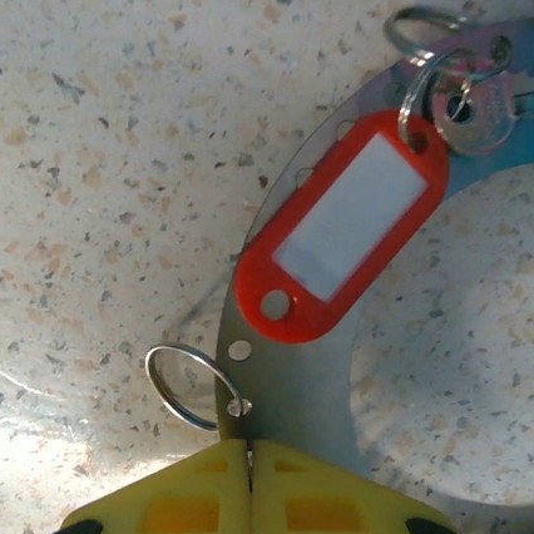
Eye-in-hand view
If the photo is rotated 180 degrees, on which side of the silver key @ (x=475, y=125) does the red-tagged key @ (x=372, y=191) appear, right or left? right
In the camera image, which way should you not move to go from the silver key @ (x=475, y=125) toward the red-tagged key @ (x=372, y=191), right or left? right
